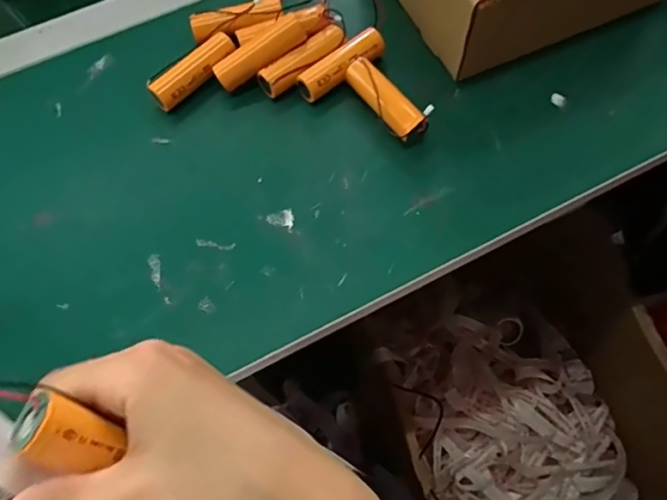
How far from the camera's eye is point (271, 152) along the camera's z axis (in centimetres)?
37.5

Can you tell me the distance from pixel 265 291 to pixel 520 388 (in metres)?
0.642

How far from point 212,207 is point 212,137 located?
0.192 ft

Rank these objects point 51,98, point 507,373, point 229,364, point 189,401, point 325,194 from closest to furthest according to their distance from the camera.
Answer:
point 189,401
point 229,364
point 325,194
point 51,98
point 507,373

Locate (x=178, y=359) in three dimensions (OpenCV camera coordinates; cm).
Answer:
(-5.6, 3.9, 18.7)

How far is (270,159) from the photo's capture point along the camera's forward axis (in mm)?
373

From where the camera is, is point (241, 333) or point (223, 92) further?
point (223, 92)

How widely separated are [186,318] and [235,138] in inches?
5.40

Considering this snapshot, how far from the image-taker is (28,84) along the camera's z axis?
0.402 meters

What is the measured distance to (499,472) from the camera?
807 millimetres

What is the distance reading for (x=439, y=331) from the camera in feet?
2.693

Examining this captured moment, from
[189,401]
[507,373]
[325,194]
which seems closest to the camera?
[189,401]

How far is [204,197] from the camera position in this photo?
0.363m

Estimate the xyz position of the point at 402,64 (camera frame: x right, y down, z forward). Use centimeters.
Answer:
(5.4, -14.4, 40.3)

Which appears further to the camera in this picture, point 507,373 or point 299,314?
point 507,373

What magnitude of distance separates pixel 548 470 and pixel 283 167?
65.3cm

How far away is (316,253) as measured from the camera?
345 millimetres

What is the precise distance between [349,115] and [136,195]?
0.537 ft

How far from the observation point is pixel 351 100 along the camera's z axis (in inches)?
15.39

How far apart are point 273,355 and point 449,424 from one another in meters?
0.578

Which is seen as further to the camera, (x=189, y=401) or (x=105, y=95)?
(x=105, y=95)

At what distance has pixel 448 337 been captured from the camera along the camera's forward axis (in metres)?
0.829

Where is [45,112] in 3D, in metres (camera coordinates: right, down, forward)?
(-0.216, -0.104, 0.391)
